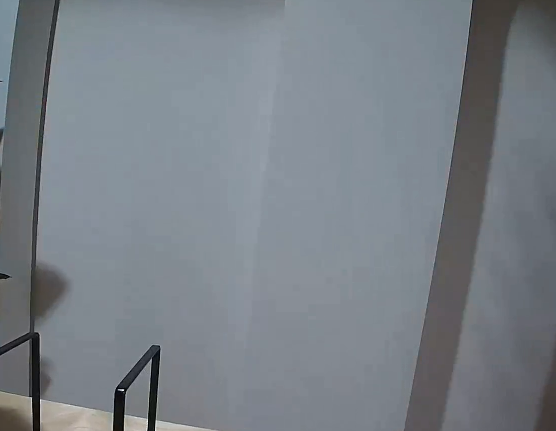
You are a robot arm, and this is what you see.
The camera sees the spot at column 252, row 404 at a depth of 1369 mm.
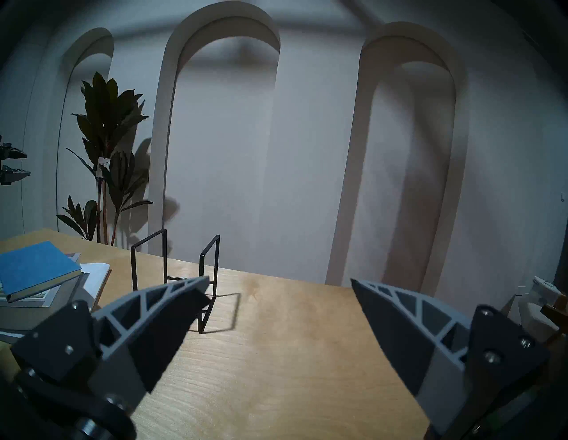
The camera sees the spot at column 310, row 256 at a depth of 1412 mm.
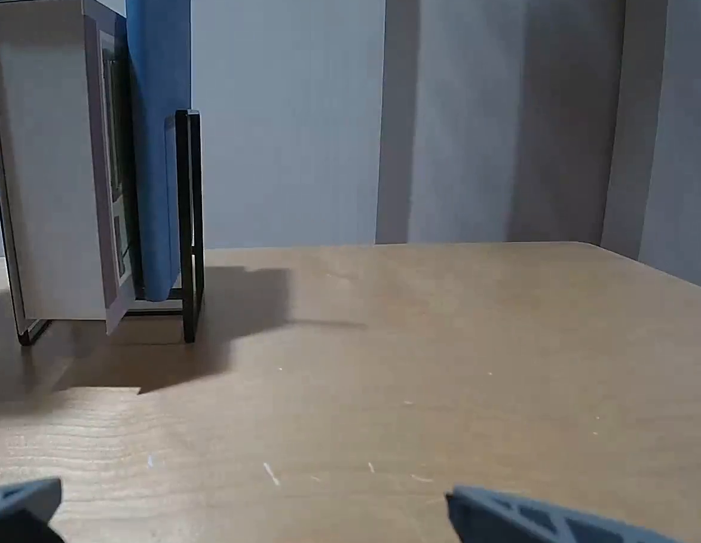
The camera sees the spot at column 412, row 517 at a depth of 208 mm.
